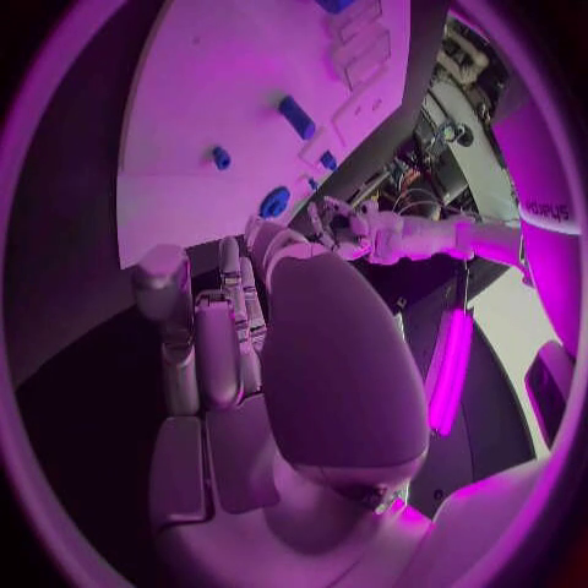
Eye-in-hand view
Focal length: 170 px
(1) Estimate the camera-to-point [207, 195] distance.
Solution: approx. 169 mm
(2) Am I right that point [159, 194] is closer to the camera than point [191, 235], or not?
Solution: yep
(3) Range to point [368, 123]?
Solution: approx. 230 mm
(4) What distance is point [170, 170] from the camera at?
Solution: approx. 107 mm
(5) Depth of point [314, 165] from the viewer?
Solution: approx. 269 mm
